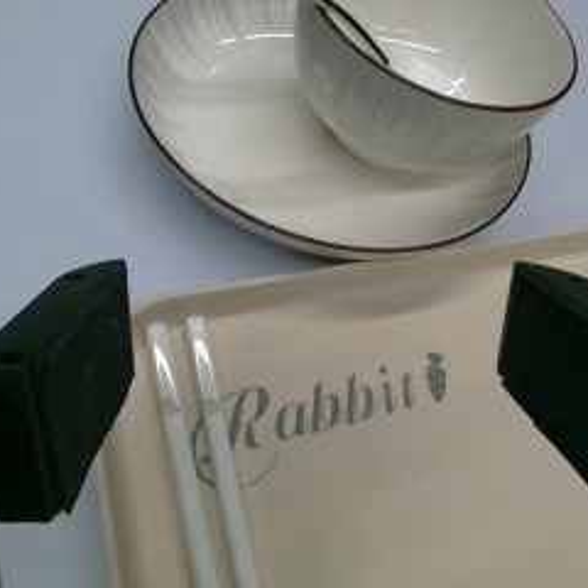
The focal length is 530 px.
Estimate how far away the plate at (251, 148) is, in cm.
22.3
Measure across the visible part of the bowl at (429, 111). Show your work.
Real span ≈ 10.4 cm
Edge pixels: (300, 85), (572, 85)
Span in pixels = 572 − 300 = 272 px
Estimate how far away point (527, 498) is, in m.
0.188
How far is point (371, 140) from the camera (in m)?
0.205
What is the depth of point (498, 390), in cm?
20.7
